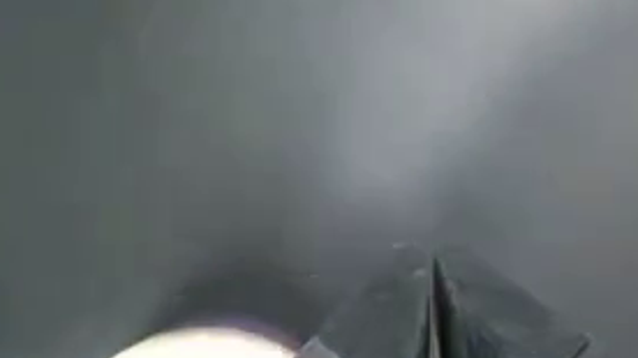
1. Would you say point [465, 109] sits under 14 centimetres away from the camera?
No
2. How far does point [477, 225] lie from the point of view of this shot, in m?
Maybe 0.251 metres.
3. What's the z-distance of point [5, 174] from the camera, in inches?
Close to 9.7 inches.
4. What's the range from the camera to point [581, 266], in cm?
Looks like 25.2 centimetres.
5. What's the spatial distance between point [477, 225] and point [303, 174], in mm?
Just about 61 millimetres.
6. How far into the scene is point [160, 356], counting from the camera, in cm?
The camera is 21.4 centimetres from point [160, 356].
